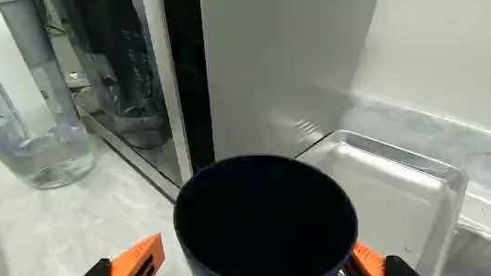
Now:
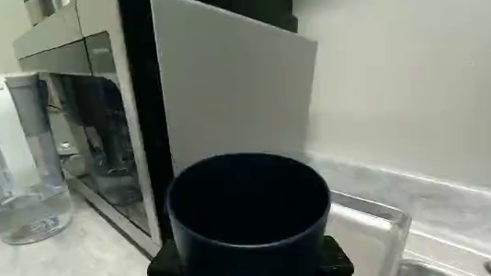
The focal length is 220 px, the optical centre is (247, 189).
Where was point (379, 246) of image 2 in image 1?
[426, 207]
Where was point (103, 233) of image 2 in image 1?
[129, 178]
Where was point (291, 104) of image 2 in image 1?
[352, 25]
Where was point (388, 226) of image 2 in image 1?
[438, 185]
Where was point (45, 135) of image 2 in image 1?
[51, 65]
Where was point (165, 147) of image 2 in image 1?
[205, 87]
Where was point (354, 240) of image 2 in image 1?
[399, 199]
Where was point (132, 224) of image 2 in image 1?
[162, 175]
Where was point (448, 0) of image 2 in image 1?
out of view
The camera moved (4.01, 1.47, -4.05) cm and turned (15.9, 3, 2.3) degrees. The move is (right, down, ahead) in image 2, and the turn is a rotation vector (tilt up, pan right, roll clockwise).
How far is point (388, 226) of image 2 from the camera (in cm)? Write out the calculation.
In image 1: (438, 185)
Lens distortion: small
Corrected for the turn = (438, 185) rotated by (-15.9, -3, -2.3) degrees = (425, 239)
Disparity in x = 425 - 388 = 37 px
Pixels from centre = 425 - 247 = 178 px
Depth = (focal length * move right - pixels from centre * move ahead) / disparity = (220 * 4.01 - 178 * (-4.05)) / 37 = (882.2 - (-720.9)) / 37 = 1603.1 / 37 = 43.3 cm
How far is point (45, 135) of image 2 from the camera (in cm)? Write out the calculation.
In image 1: (51, 65)
Lens distortion: too large to triangulate
Depth by eye: about 34.2 cm
